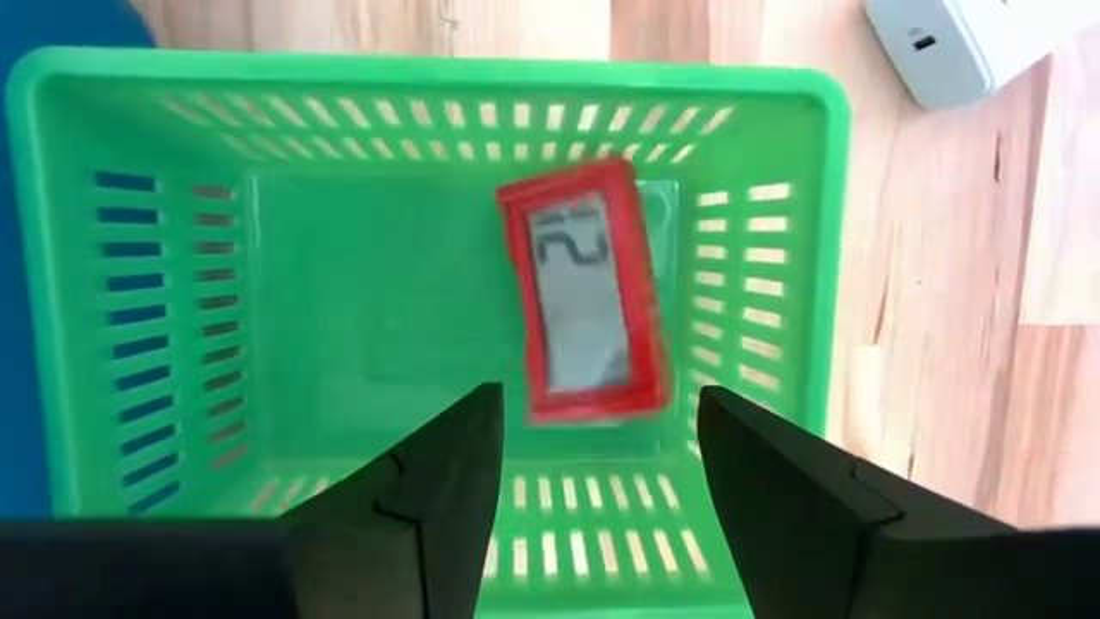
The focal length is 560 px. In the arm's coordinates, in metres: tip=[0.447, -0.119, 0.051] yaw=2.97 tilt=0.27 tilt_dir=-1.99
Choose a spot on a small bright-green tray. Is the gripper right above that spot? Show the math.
Small bright-green tray: at (415, 258)
Going straight down, the gripper lands at: (585, 375)
Gap right in the image ≈ -0.047 m
Gap up in the image ≈ 0.028 m
Image right, in the arm's axes = (cos(yaw), sin(yaw)) = (cos(2.97), sin(2.97)) = (-0.985, 0.171)
Image up, in the arm's axes = (-sin(yaw), cos(yaw)) = (-0.171, -0.985)
Move = gap right · image right + gap up · image up = -0.047 · (-0.985, 0.171) + 0.028 · (-0.171, -0.985) = (0.042, -0.036) m
Target = tip + move = (0.447, -0.119) + (0.042, -0.036) = (0.489, -0.155) m
Length of the move = √(0.042² + (-0.036)²) = 0.055 m
Lined up (within 0.02 m)? 0.055 ≥ 0.02, so no
